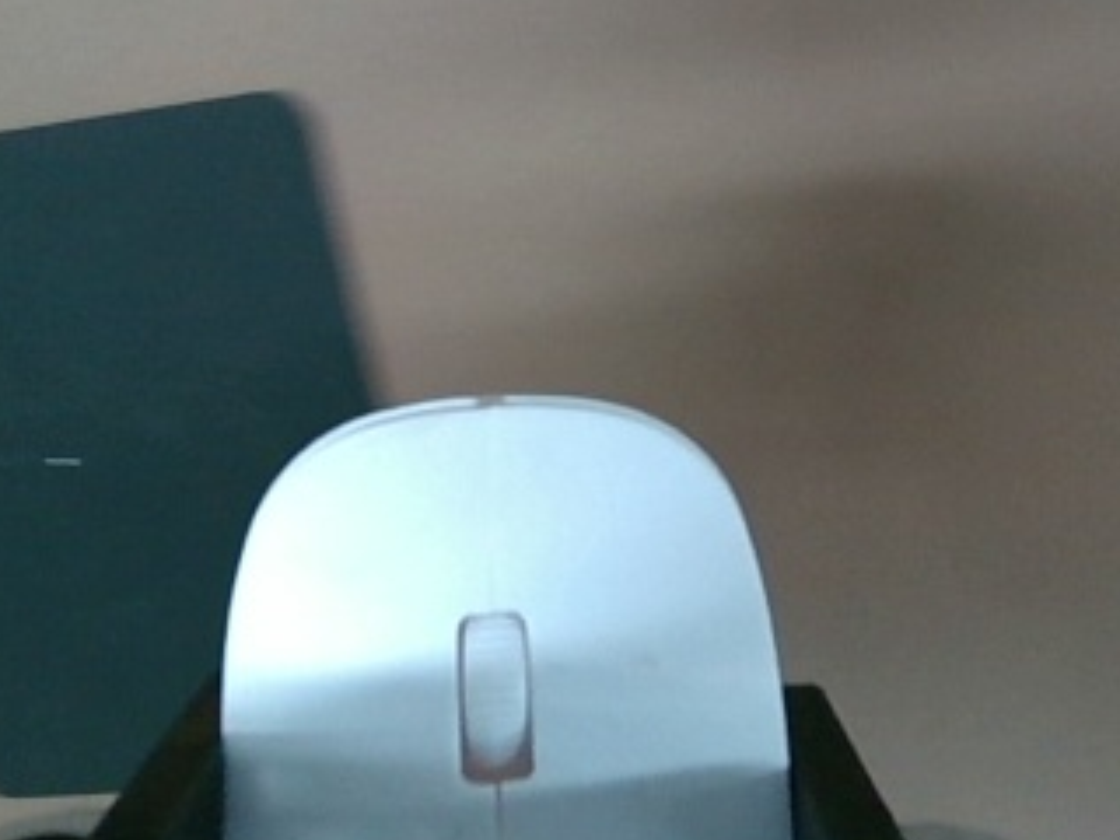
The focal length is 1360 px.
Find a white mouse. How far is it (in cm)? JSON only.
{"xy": [502, 712], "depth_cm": 13.8}
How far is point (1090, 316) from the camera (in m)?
0.330
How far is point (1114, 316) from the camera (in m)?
0.329
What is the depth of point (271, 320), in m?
0.359
